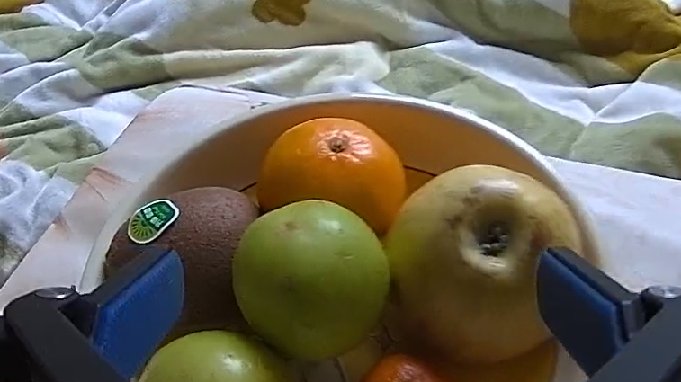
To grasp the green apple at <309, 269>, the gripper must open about 0.049 m.
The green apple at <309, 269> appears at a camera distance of 0.200 m.
